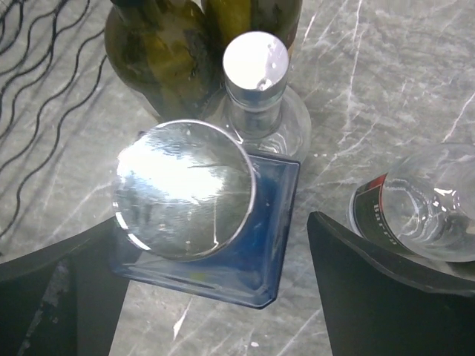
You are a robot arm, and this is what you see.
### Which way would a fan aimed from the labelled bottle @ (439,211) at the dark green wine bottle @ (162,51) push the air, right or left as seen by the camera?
left

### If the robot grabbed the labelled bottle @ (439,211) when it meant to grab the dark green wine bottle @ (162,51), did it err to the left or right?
right

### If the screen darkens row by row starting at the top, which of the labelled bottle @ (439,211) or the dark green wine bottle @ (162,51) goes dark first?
the dark green wine bottle

